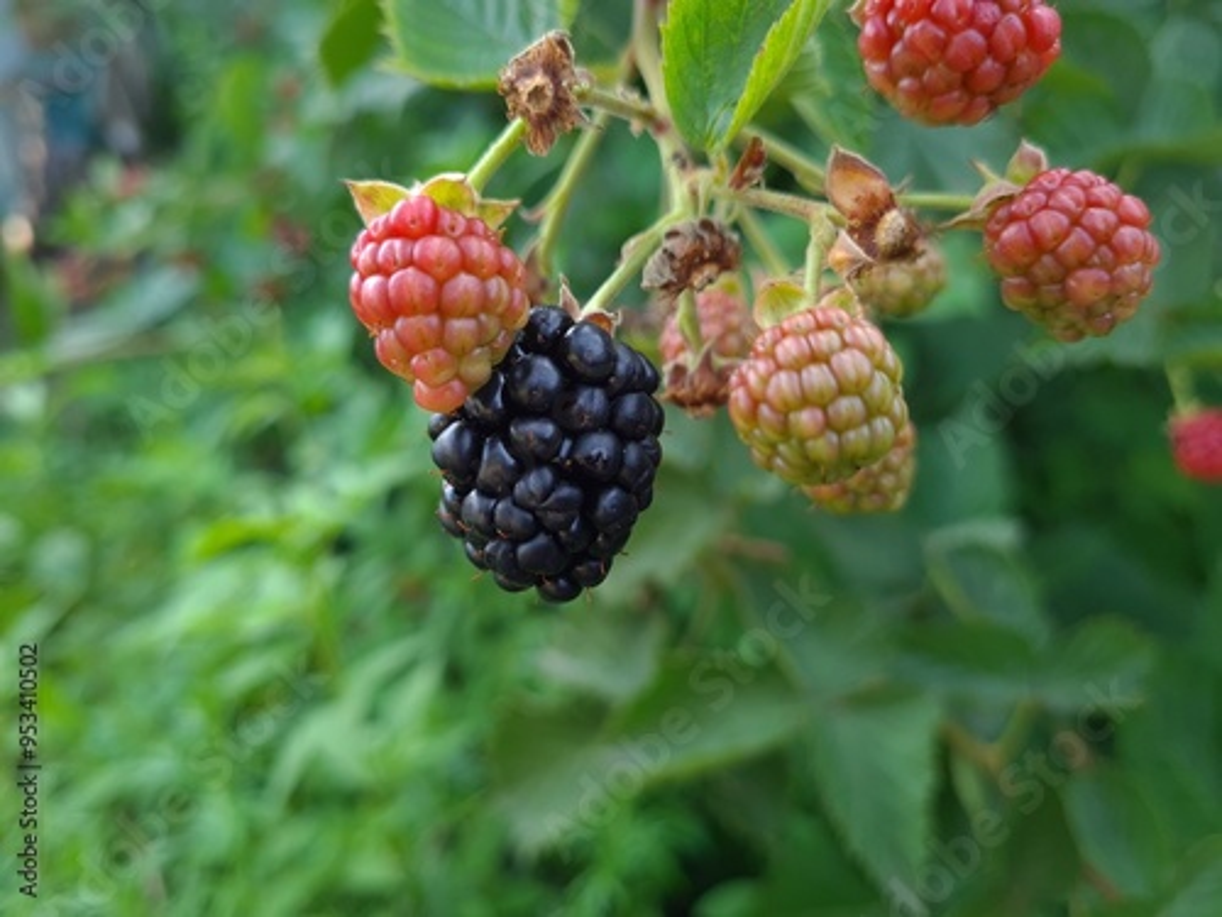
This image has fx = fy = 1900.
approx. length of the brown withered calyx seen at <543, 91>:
1cm
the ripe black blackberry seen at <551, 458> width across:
2cm
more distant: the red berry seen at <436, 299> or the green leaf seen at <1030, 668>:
The green leaf
